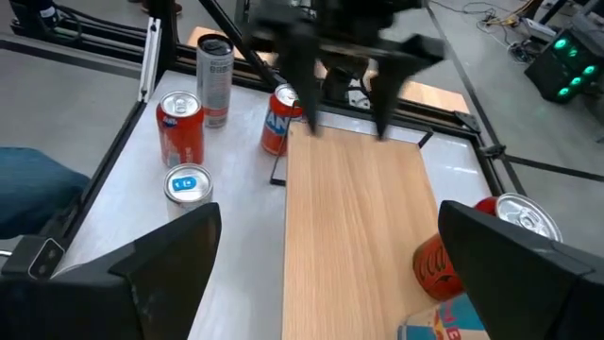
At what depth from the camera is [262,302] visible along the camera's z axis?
406 millimetres

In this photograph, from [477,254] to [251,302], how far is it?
36.6cm

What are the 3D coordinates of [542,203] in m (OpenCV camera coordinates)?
(1.535, 0.215, 1.932)

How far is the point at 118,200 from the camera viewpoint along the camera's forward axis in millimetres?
440

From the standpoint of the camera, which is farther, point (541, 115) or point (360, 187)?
point (541, 115)

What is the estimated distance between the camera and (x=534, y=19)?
3.61m

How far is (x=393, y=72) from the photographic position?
0.28m

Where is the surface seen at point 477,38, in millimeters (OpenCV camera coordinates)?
(1949, -1453, 3363)

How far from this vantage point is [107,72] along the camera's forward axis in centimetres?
170.5

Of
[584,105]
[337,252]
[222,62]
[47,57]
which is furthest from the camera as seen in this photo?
[584,105]

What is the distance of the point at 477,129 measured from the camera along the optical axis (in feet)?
2.43

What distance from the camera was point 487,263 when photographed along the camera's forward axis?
8.4 centimetres

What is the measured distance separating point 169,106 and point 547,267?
427 mm

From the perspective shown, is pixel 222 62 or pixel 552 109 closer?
pixel 222 62

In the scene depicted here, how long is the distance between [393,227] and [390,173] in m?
0.08

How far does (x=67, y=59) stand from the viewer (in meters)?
1.69

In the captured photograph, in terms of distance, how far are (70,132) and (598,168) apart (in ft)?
11.56

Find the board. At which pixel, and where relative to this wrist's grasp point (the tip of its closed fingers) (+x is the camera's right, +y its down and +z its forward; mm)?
(359, 217), offset (56, 36, 240)
